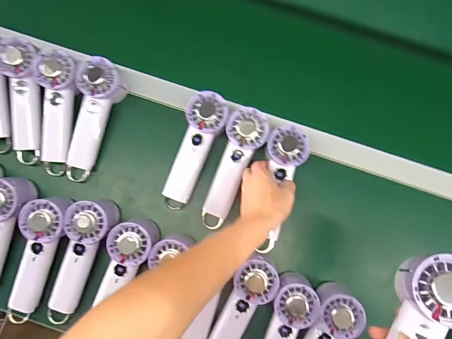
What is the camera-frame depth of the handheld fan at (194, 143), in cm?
56.6
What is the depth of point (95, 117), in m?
0.56
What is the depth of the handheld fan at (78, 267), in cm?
56.5
